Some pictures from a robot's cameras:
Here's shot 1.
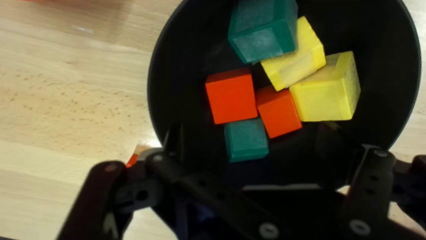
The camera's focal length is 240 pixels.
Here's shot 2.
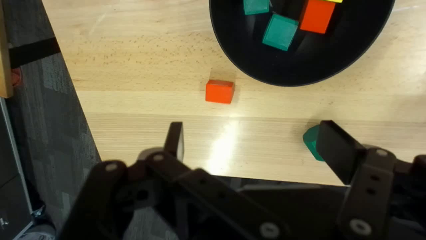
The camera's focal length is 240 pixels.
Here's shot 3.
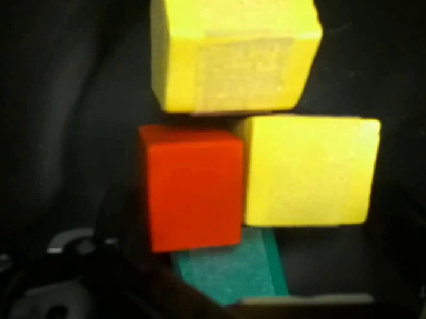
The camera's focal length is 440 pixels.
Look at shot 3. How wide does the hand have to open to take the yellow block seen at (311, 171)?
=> ~1.6 inches
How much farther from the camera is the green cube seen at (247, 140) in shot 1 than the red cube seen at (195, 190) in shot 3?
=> 3.1 inches
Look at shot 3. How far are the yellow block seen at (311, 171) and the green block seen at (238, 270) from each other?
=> ~1.5 inches
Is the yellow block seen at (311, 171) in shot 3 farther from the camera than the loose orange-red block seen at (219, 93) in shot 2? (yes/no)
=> No
